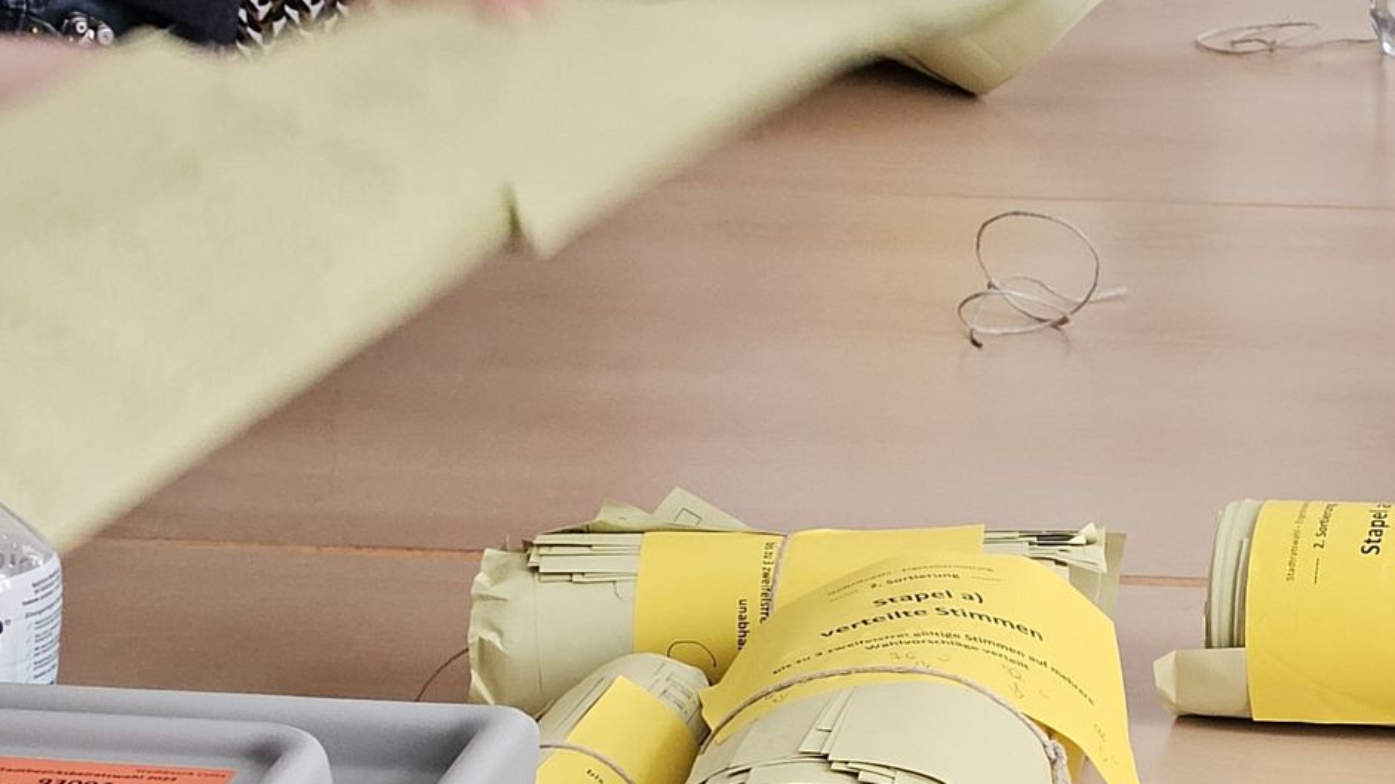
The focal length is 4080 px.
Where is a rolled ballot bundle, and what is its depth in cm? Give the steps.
Position in the image: (691, 586)
Edge pixels: (472, 621), (1118, 538)
Span in the image = sqrt((1118 - 472)^2 + (621 - 538)^2) = 651 px
True span: about 23.9 cm
Distance = focal length * true span / span in the image = 4080 * 23.9 / 651 = 149.8 cm
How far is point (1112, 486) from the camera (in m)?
1.721
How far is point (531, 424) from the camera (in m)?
1.800
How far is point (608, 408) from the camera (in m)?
1.817
